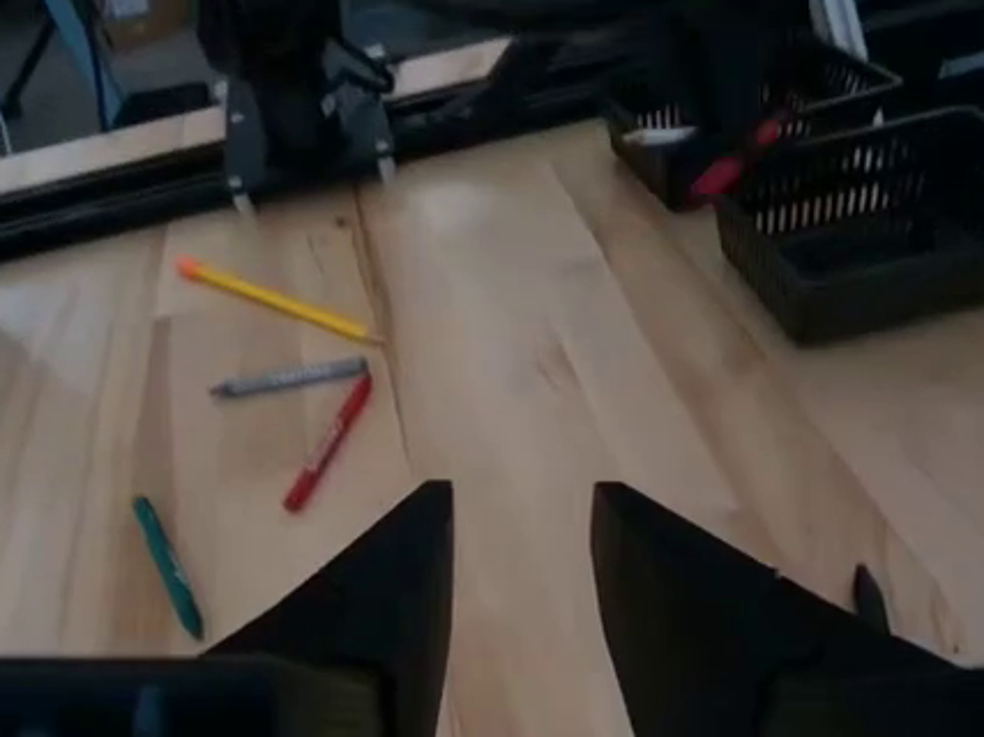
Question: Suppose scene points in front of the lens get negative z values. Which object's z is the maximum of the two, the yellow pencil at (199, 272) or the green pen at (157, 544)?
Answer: the green pen

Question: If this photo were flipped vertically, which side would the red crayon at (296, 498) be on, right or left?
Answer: left

